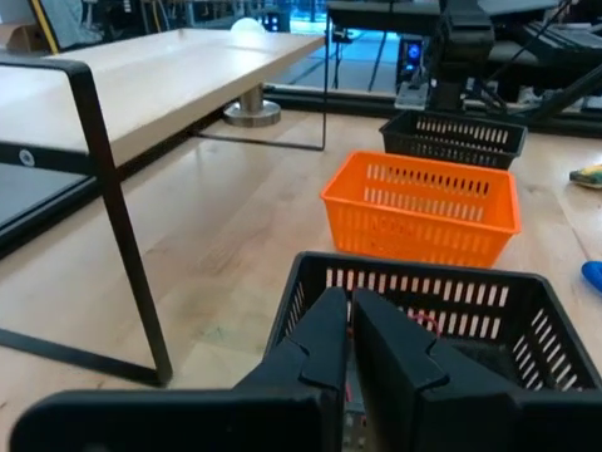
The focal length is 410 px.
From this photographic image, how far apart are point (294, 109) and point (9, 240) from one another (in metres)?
0.501

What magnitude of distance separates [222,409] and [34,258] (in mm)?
396

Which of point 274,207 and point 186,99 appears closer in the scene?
point 186,99

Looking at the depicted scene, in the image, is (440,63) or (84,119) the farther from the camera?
(440,63)

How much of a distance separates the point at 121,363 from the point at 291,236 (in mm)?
183

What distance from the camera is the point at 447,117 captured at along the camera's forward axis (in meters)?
0.536

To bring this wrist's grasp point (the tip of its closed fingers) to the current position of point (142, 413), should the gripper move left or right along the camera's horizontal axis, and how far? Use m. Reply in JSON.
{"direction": "left", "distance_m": 0.026}

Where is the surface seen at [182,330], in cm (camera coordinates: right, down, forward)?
(-8.3, 7.3, 28.5)

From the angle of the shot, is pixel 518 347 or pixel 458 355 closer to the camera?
pixel 458 355

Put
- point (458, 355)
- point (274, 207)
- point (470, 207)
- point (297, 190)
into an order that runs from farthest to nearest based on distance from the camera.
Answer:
point (297, 190) > point (274, 207) > point (470, 207) > point (458, 355)

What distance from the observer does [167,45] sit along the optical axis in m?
0.424

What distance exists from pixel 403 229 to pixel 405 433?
0.261 m

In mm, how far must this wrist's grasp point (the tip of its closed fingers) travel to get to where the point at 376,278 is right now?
157

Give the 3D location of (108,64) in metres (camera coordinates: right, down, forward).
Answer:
(-0.156, -0.131, 0.332)

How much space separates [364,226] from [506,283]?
117mm

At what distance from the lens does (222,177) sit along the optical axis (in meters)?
0.498

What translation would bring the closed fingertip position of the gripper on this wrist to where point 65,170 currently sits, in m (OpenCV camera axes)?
(-0.114, -0.044, 0.068)

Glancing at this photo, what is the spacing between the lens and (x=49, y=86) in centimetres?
26.5

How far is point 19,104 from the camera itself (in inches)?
8.97

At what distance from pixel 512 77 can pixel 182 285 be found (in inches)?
34.14

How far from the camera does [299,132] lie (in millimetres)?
636

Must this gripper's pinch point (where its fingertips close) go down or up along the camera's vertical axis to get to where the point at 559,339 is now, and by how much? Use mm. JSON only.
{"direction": "down", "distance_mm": 41}

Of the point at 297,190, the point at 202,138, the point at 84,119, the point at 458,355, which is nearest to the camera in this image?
the point at 458,355

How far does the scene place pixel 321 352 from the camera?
0.226 ft

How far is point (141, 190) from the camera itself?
0.472 metres

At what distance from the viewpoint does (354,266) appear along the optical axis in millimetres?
262

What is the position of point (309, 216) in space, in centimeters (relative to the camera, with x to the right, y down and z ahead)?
(0.9, -1.0, 42.0)
